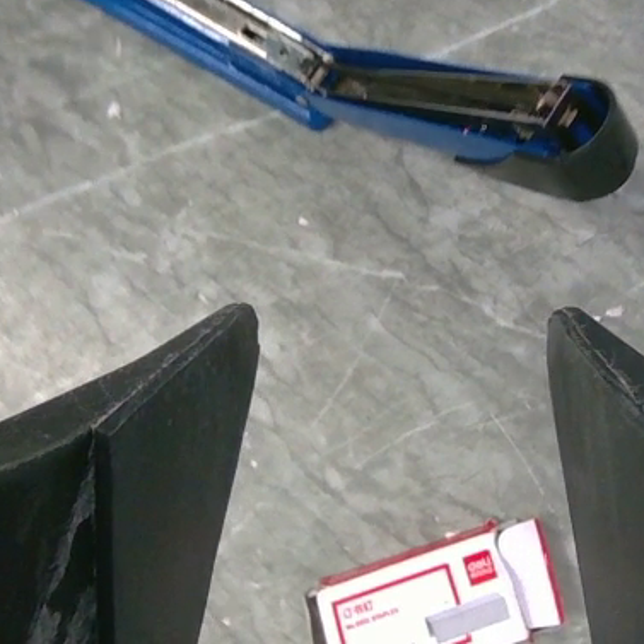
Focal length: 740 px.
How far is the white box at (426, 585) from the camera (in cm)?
26.2
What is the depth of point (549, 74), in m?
0.312
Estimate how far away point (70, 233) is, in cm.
30.7
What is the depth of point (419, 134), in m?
0.244
